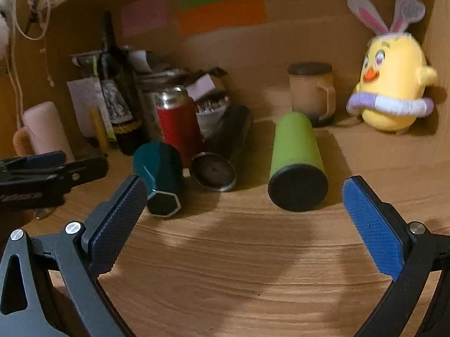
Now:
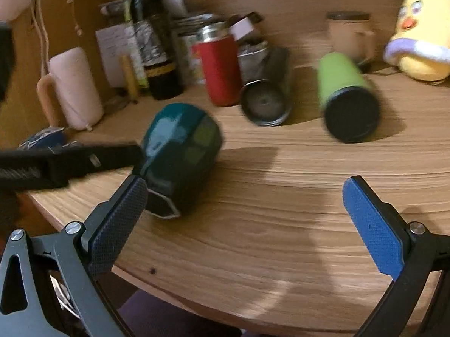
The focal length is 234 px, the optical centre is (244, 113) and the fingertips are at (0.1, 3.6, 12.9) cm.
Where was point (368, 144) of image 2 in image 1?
[316, 212]
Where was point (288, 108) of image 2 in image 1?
[236, 176]
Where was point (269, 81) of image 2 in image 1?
[217, 155]
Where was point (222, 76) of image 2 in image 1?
[179, 140]
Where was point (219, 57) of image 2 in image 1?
[176, 123]
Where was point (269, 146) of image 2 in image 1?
[218, 214]
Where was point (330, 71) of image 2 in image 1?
[281, 140]
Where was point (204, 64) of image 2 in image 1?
[163, 128]
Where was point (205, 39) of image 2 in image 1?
[164, 105]
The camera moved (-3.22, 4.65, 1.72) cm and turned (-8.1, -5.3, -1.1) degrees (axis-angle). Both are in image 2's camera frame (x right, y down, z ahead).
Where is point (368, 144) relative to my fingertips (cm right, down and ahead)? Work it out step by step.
In image 1: (316, 212)
Lens distortion: too large to triangulate
Depth by eye ≈ 22.9 cm
Right of the camera ≈ 13.6 cm
Down from the camera ≈ 3.3 cm
Offset = (right, down, depth) - fingertips = (13.6, 3.3, 22.9) - (0.1, 3.6, 12.9) = (13.5, -0.3, 10.0) cm
Would the fingertips close on that exact spot? no
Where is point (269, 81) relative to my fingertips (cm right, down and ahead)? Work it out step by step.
In image 1: (217, 155)
Lens distortion: small
Without the rotation = (217, 155) rotated by (8.1, 5.3, 1.1) degrees = (239, 121)
Disparity in y = 121 - 81 = 40 px
Pixels from centre = 121 - 113 = 8 px
Depth = (focal length * move down - pixels from centre * move ahead) / disparity = (234 * 4.65 - 8 * 1.72) / 40 = (1088.1 - 13.76) / 40 = 1074.34 / 40 = 26.9 cm
Right of the camera ≈ 3.0 cm
Down from the camera ≈ -3.8 cm
Offset = (right, down, depth) - fingertips = (3.0, -3.8, 26.9) - (0.1, 3.6, 12.9) = (2.9, -7.4, 14.0) cm
Would the fingertips close on that exact spot? no
